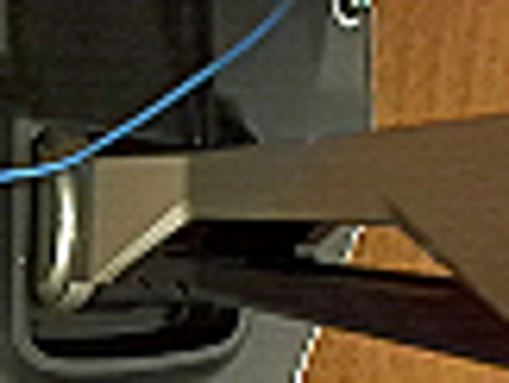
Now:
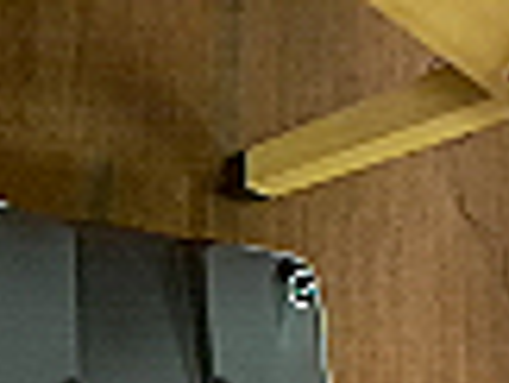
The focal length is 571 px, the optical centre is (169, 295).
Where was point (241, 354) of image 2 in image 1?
[253, 82]
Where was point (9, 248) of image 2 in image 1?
out of view
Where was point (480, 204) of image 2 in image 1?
out of view
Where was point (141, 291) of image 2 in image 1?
out of view
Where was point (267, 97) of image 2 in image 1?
out of view
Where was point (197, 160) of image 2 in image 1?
out of view
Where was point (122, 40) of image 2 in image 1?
out of view
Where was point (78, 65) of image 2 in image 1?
out of view
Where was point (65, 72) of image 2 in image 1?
out of view
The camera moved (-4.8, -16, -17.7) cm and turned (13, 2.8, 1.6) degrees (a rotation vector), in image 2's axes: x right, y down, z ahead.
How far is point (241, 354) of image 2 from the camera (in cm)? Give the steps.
In image 1: (253, 82)
Lens distortion: small
Without the rotation = (253, 82) rotated by (-13, -2.8, -1.6) degrees = (217, 219)
Shift in y = 219 - 354 = -135 px
Pixels from centre = 219 - 295 = -76 px
Depth = (focal length × move down - pixels from centre × move ahead) / shift = (571 × (-16) - (-76) × (-17.7)) / (-135) = (-9136 - 1345.2) / (-135) = -10481.2 / (-135) = 77.6 cm
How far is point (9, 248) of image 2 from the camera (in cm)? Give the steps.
In image 1: out of view, so can't triangulate
Estimated depth ≈ 60.5 cm
